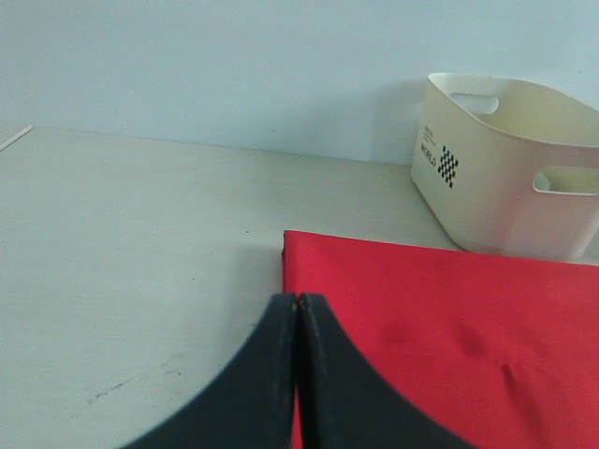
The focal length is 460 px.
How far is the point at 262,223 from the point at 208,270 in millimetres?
104

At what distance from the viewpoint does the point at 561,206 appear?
1.531 feet

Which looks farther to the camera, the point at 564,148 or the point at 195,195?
the point at 195,195

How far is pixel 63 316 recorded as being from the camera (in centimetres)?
36.9

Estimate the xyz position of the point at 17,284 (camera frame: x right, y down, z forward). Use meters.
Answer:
(-0.236, 0.068, 0.392)

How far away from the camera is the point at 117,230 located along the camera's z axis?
0.474 metres

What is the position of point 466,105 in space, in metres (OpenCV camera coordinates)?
(0.240, -0.140, 0.659)

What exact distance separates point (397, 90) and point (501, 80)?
0.463 feet

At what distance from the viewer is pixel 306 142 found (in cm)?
69.3

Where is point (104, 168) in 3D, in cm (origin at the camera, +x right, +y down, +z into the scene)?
(-24.5, -4.4, 58.7)

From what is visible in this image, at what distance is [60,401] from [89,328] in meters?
0.064

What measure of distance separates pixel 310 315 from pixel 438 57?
0.598 metres

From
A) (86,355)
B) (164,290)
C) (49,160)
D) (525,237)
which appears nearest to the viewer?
(86,355)

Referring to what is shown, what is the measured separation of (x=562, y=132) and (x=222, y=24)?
45.4 centimetres

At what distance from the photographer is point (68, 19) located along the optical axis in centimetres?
60.1

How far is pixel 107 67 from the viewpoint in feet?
2.083

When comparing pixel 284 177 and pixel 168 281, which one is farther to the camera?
pixel 284 177

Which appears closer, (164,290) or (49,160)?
(164,290)

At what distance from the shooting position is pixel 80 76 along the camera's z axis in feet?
2.103

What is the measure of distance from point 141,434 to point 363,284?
0.212 metres

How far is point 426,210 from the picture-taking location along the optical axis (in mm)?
593

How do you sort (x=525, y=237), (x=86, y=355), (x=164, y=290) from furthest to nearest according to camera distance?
(x=525, y=237), (x=164, y=290), (x=86, y=355)

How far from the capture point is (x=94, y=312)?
0.377 m
